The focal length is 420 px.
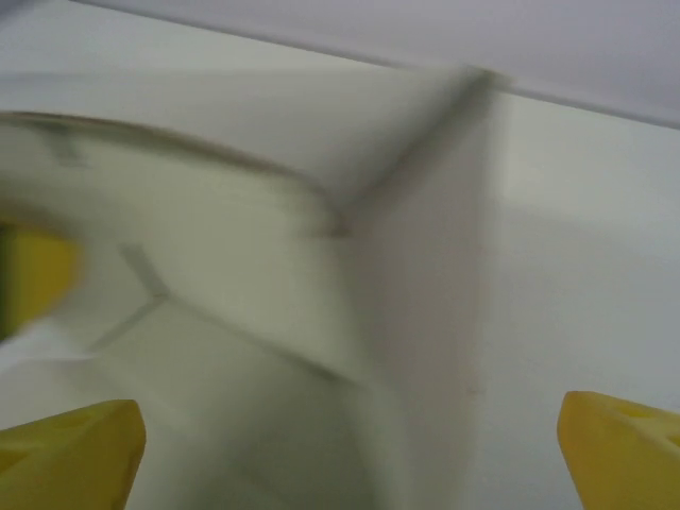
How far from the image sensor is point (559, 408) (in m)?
0.233

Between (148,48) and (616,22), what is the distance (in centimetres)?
46.3

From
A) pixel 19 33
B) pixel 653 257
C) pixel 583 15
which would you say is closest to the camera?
pixel 653 257

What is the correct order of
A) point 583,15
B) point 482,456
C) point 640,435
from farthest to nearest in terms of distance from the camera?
point 583,15
point 482,456
point 640,435

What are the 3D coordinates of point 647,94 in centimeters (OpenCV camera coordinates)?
(27.9, -14.7, 37.6)

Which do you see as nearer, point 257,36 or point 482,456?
point 482,456

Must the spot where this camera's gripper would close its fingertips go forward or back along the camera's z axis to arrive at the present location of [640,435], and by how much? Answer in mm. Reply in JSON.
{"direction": "back", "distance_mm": 24}

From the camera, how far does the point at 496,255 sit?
29.3 centimetres

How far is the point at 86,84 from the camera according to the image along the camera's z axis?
42.3 centimetres

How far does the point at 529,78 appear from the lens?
0.407 meters

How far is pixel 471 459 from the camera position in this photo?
22.0cm

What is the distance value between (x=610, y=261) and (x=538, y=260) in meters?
0.050

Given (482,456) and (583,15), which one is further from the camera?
(583,15)

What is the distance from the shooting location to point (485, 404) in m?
0.236

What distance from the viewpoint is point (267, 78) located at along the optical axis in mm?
422

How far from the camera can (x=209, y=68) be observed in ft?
1.423

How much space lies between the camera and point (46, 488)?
0.066m

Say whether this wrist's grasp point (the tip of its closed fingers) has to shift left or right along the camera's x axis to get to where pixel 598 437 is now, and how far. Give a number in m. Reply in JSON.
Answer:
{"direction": "right", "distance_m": 0.049}

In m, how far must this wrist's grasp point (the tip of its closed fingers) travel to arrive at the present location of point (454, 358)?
0.172

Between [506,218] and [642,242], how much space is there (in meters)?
0.096

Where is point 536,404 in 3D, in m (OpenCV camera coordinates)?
(0.111, 0.085, 0.235)

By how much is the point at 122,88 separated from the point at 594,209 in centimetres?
44.9

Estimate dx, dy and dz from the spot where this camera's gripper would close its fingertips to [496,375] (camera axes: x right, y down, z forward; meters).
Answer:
(0.090, 0.036, 0.151)

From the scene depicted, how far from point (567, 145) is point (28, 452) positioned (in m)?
0.400

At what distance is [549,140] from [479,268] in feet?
0.512

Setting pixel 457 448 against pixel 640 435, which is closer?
pixel 640 435

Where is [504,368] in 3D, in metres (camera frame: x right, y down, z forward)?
(0.097, 0.068, 0.247)
